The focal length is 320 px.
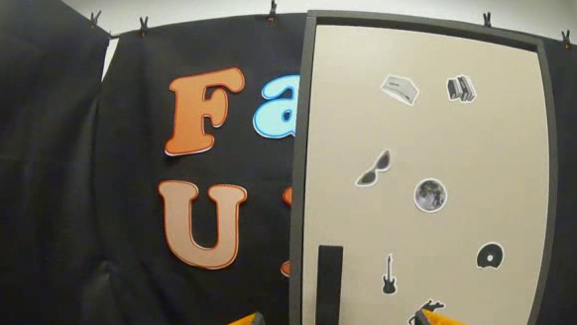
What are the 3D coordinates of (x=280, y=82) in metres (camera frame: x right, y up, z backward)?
(-0.006, 0.049, -0.170)

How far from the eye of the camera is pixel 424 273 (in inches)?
2.36

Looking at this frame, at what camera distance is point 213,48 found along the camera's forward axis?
18.3 cm

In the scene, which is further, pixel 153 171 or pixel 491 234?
pixel 153 171

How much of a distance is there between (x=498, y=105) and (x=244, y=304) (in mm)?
150

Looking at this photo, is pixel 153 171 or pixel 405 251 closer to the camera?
pixel 405 251

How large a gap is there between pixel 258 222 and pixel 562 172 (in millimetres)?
173

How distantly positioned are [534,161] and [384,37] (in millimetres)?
48

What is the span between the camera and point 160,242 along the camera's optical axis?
16.2 centimetres

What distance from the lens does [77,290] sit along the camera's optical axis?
147mm

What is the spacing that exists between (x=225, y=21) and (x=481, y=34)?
0.167 m

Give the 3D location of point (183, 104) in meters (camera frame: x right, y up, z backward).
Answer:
(-0.060, 0.037, -0.175)

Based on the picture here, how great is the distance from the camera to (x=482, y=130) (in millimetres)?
62

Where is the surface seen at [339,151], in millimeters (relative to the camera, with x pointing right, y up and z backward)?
(10, 3, -66)

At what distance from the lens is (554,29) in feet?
0.665

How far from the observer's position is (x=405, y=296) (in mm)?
60

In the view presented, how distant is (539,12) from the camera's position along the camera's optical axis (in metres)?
0.207

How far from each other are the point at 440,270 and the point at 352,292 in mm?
20

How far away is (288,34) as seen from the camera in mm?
179

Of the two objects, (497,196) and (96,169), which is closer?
(497,196)

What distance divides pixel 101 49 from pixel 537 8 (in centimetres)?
37.1
